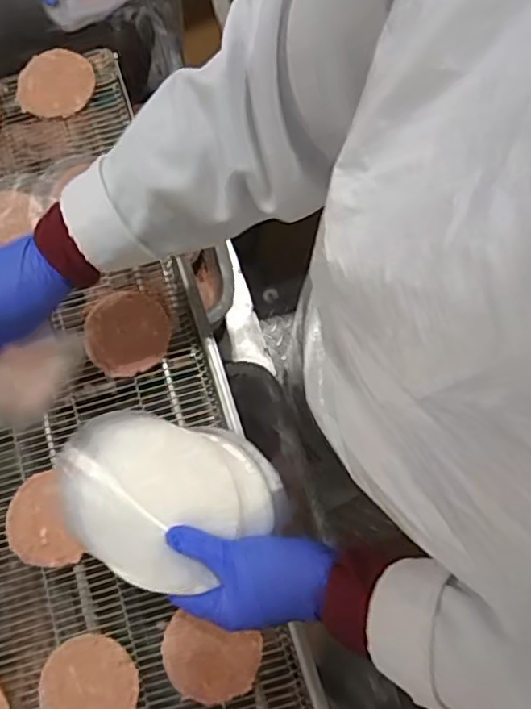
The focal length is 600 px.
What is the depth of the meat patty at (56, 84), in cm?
67.9
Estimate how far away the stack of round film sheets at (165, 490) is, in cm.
46.3
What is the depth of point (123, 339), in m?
0.600
